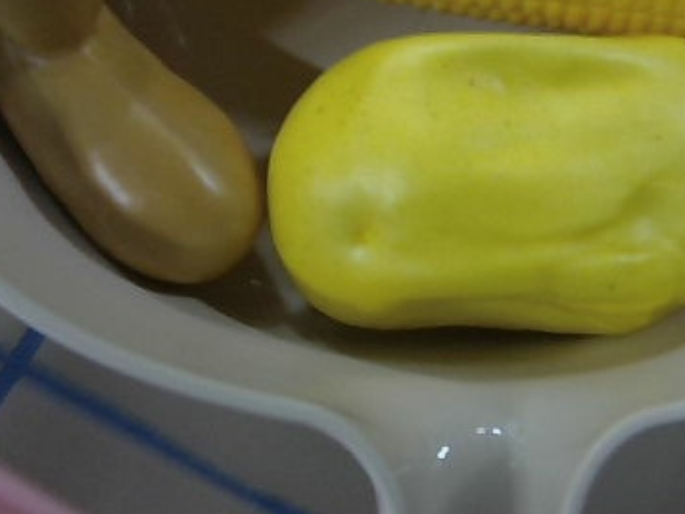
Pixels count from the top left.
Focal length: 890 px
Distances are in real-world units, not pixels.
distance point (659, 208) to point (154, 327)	9 centimeters.
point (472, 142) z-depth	15 centimeters.
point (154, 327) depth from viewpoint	15 centimeters.
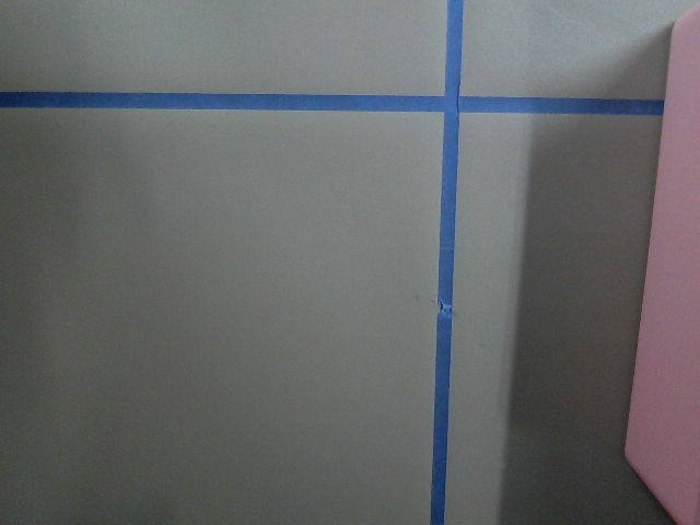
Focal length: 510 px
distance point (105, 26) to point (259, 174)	13 centimeters.
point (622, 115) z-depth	33 centimeters.
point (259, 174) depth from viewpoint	34 centimeters.
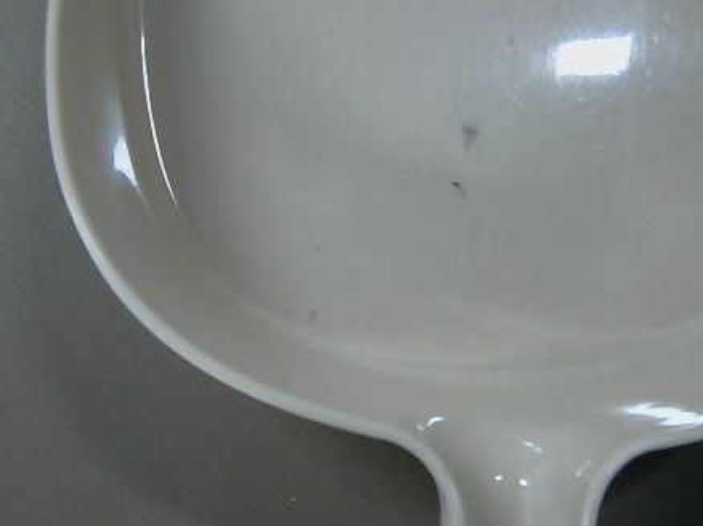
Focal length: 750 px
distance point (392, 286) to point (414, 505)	6 centimeters.
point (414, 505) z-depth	20 centimeters.
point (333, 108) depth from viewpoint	22 centimeters.
